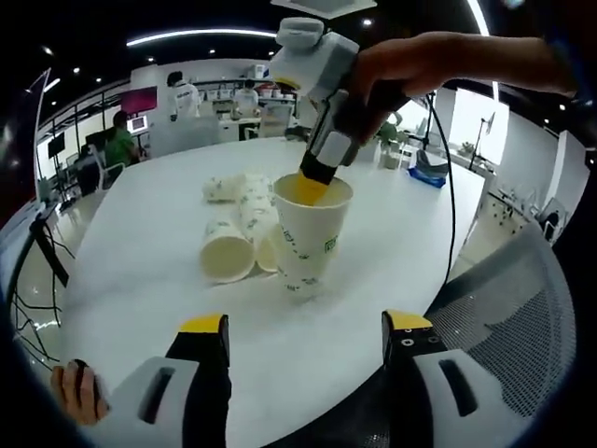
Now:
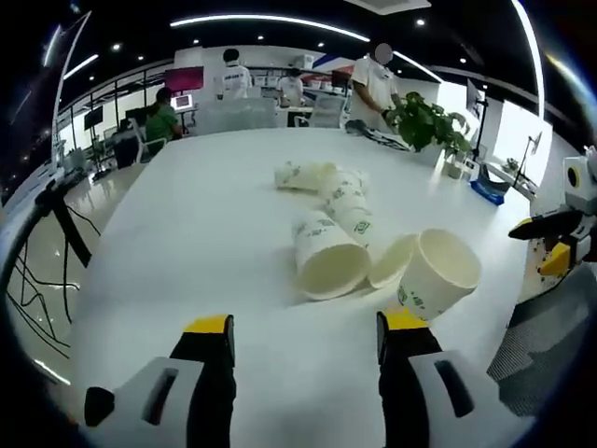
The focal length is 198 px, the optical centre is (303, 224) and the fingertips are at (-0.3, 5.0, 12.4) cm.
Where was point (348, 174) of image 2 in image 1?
[257, 181]
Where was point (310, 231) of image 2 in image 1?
[209, 231]
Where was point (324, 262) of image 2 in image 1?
[214, 253]
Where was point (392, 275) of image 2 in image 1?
[275, 259]
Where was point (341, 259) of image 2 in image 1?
[228, 249]
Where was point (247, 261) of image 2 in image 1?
[177, 262]
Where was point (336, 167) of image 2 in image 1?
[246, 177]
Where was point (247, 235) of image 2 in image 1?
[179, 242]
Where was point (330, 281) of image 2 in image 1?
[229, 268]
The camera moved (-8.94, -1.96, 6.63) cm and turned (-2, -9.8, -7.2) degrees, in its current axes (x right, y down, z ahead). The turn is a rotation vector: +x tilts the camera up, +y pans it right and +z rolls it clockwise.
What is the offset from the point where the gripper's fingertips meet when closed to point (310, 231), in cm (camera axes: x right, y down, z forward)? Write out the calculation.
In image 1: (209, 231)
Lens distortion: too large to triangulate
Estimated depth ≈ 19.9 cm
Right of the camera = (x − centre x) × depth ÷ focal length = (310 − 303) × 19.9 ÷ 198 = 0.7 cm
Down from the camera = (y − centre y) × depth ÷ focal length = (231 − 224) × 19.9 ÷ 198 = 0.7 cm
Offset = (right, down, depth) − fingertips = (0.7, 0.7, 19.9) − (-0.3, 5.0, 12.4) = (1.0, -4.3, 7.5) cm
Would the fingertips close on that exact spot? no
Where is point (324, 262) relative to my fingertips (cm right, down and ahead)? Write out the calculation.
In image 1: (214, 253)
Lens distortion: too large to triangulate
Estimated depth ≈ 17.6 cm
Right of the camera = (x − centre x) × depth ÷ focal length = (324 − 303) × 17.6 ÷ 198 = 1.9 cm
Down from the camera = (y − centre y) × depth ÷ focal length = (262 − 224) × 17.6 ÷ 198 = 3.4 cm
Offset = (right, down, depth) − fingertips = (1.9, 3.4, 17.6) − (-0.3, 5.0, 12.4) = (2.2, -1.6, 5.2) cm
Would the fingertips close on that exact spot? no
